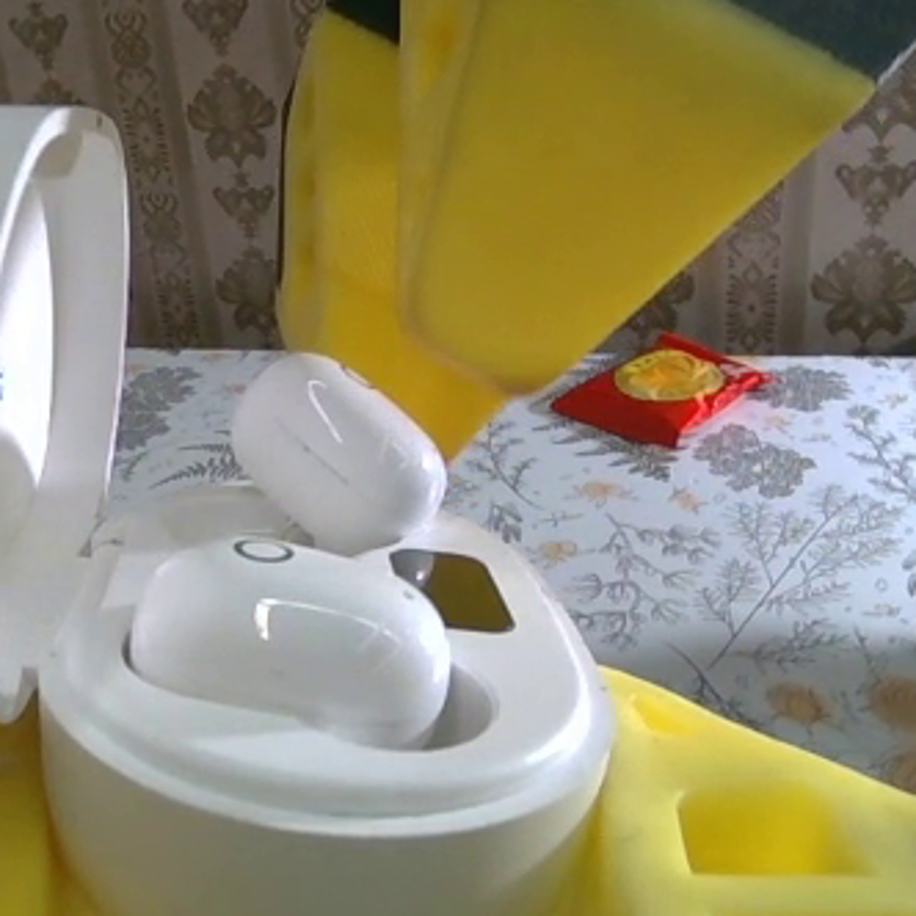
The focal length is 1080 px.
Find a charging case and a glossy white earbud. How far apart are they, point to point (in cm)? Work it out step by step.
Charging case: at (266, 856), depth ≈ 6.6 cm
Glossy white earbud: at (249, 622), depth ≈ 7.7 cm
Difference across the image ≈ 1.2 cm
Depth difference = 7.7 − 6.6 = 1.1 cm
Total distance = √(difference across the image² + depth difference²) = √(1.2² + 1.1²) = 1.6 cm
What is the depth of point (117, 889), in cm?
7.2
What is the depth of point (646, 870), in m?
0.068
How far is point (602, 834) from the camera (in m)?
0.073
